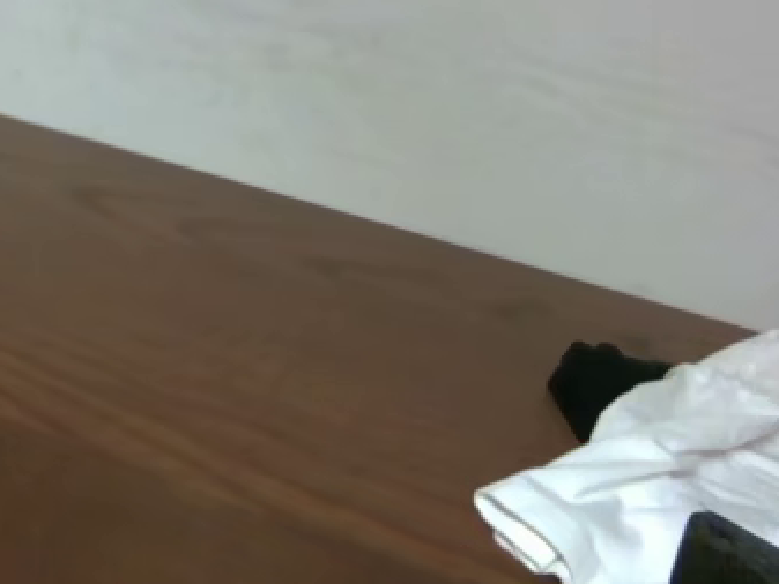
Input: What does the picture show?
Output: A crumpled white cloth and a black item lie on a brown wood-grain surface next to a plain pale area.
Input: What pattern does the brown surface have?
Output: Wood grain
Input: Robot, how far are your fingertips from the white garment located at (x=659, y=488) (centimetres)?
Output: 30.6
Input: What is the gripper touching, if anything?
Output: Possibly the white cloth; contact isn't clear
